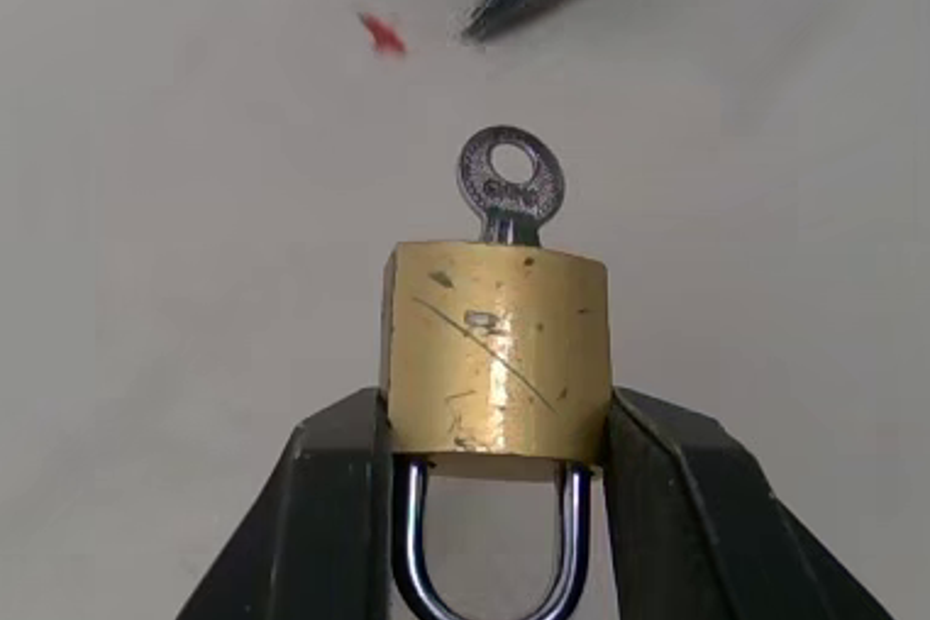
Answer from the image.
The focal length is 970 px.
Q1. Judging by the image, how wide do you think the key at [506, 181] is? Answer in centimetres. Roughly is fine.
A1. 1 cm.

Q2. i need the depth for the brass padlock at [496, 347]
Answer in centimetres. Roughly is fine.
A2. 9 cm.

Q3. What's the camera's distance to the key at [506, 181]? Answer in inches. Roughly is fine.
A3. 4 in.

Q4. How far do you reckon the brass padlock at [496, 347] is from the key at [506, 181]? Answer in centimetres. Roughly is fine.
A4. 2 cm.

